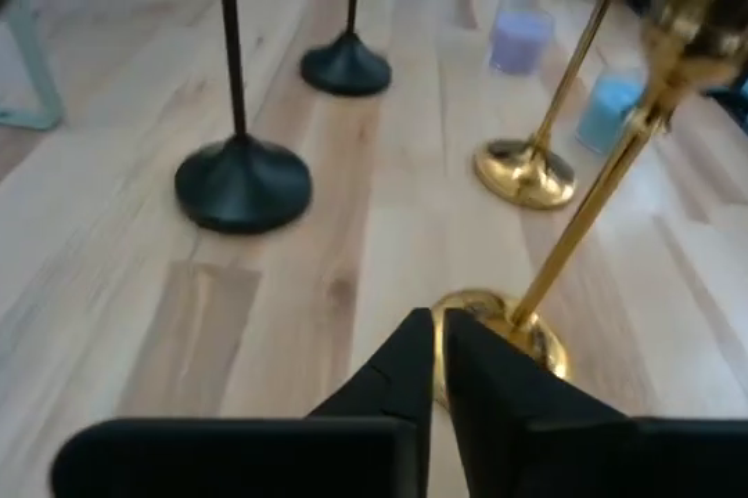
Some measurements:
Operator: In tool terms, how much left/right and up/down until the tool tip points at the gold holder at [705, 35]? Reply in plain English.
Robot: Translate 4.9 centimetres right and 6.6 centimetres up.
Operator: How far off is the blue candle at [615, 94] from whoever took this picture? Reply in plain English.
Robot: Estimated at 31.3 centimetres.
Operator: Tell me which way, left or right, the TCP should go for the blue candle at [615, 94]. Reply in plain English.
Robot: Right!
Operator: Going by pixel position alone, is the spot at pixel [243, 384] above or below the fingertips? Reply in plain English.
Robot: The spot at pixel [243, 384] appears below the fingertips in the photo.
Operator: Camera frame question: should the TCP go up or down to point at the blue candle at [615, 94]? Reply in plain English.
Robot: Needs to go up.
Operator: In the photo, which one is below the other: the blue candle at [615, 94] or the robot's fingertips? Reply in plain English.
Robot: The robot's fingertips appear below the blue candle at [615, 94] in the photo.
